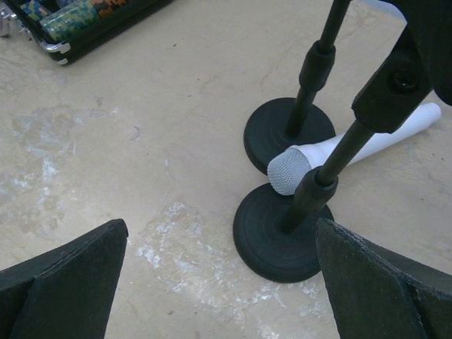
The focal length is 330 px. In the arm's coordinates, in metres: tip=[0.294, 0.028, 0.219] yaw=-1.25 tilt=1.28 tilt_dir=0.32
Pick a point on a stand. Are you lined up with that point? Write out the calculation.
Stand: pixel (288, 123)
Where the gripper would land if lowered vertically: (219, 303)
Error right in the image ~ 0.079 m
Error up in the image ~ 0.186 m
Image right, in the arm's axes = (cos(yaw), sin(yaw)) = (cos(-1.25), sin(-1.25)) = (0.315, -0.949)
Image up, in the arm's axes = (-sin(yaw), cos(yaw)) = (0.949, 0.315)
Move = error right * image right + error up * image up = 0.079 * (0.315, -0.949) + 0.186 * (0.949, 0.315) = (0.201, -0.016) m
New position = tip + move = (0.294, 0.028) + (0.201, -0.016) = (0.495, 0.012) m
Distance to move = sqrt(0.201**2 + (-0.016)**2) = 0.202 m
Lined up (within 0.02 m)? 0.202 >= 0.02, so no
